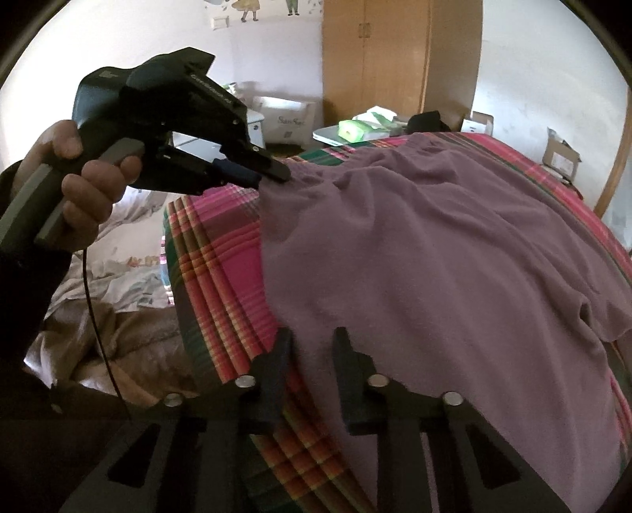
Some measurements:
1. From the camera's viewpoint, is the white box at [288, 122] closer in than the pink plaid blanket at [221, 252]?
no
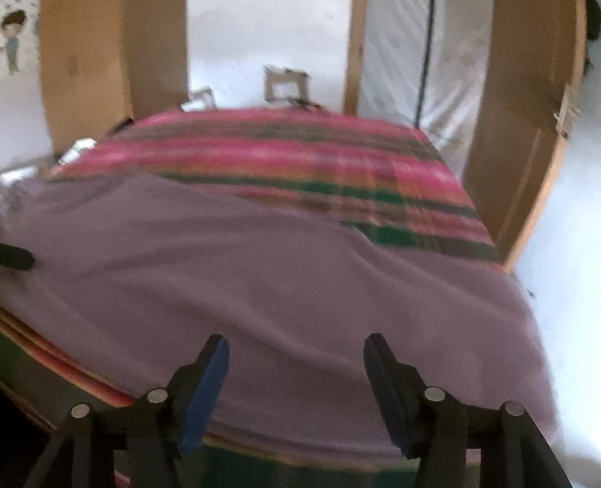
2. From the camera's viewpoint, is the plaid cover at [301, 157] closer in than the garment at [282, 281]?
no
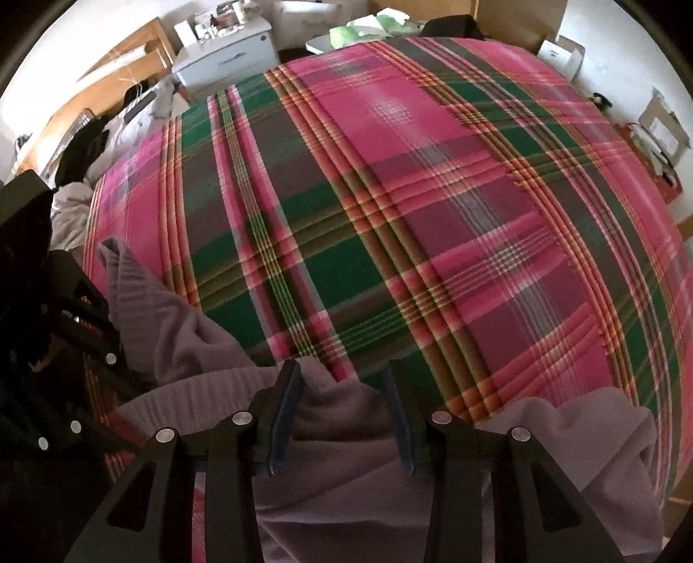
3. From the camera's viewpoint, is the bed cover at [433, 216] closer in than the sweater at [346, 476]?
no
